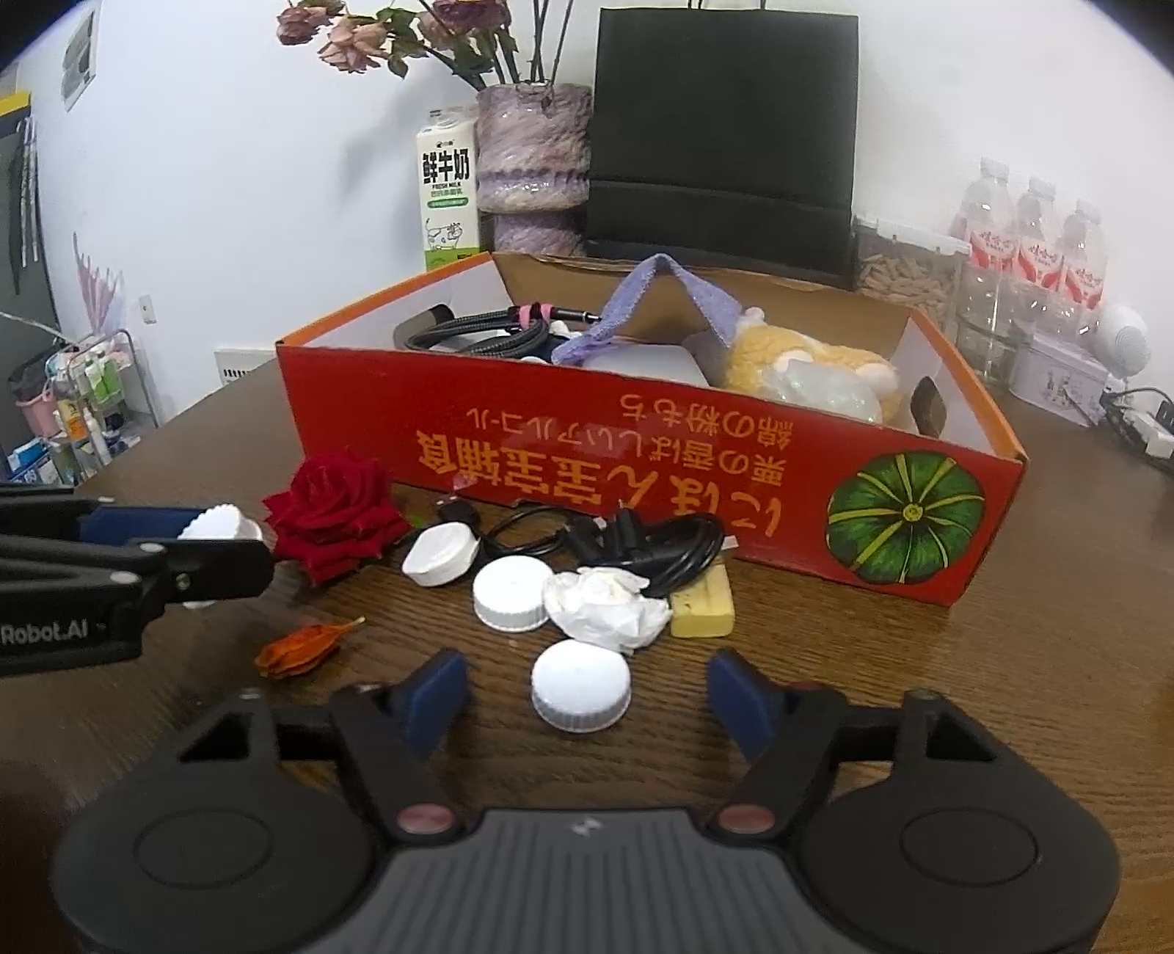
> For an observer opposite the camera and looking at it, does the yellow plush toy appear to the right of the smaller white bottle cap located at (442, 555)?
no
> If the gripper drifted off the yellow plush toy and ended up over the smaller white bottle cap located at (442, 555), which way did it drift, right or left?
left
